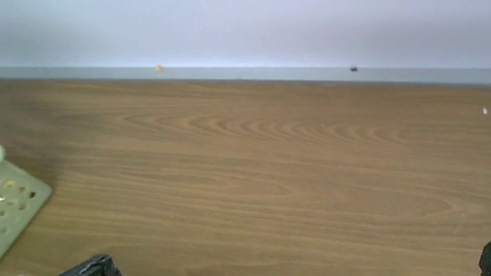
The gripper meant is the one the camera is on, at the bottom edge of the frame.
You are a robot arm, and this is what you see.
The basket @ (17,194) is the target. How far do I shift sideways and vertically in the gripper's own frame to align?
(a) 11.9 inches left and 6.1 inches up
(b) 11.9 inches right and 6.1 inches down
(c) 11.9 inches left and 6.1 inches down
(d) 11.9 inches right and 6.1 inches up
(c) 11.9 inches left and 6.1 inches down
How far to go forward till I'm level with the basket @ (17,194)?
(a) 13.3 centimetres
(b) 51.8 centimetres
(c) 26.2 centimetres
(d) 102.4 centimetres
(c) 26.2 centimetres
